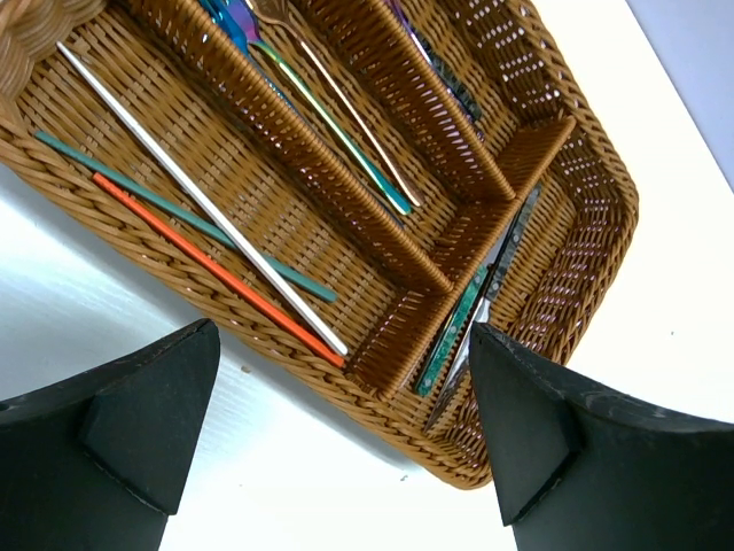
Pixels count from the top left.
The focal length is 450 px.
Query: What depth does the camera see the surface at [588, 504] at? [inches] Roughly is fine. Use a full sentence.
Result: The z-distance from the camera to the surface at [588, 504] is 3 in.
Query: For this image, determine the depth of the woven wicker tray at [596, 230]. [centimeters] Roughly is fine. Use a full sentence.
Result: The woven wicker tray at [596, 230] lies at roughly 40 cm from the camera.
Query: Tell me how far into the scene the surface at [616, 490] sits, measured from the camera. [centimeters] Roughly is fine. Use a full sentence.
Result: The surface at [616, 490] appears at a camera distance of 6 cm.
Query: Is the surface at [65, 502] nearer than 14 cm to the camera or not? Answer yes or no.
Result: yes
